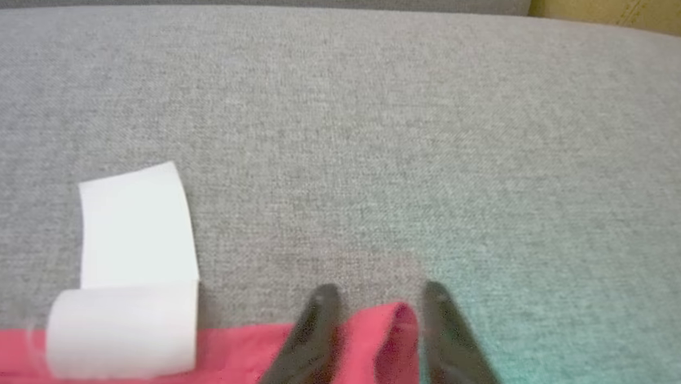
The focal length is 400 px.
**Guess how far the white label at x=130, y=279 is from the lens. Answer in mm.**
87

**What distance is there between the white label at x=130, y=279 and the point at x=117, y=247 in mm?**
10

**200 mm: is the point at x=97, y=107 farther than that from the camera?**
Nope.

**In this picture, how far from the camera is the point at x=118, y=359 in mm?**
71

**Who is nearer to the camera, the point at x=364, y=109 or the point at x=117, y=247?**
point at x=117, y=247

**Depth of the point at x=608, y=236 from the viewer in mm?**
105

